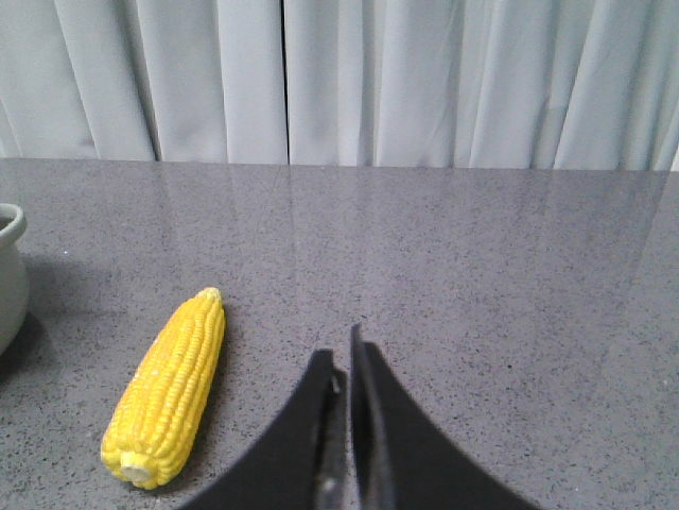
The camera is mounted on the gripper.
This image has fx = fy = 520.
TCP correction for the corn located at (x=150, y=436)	Left 0.111 m, down 0.138 m.
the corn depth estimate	0.301 m.
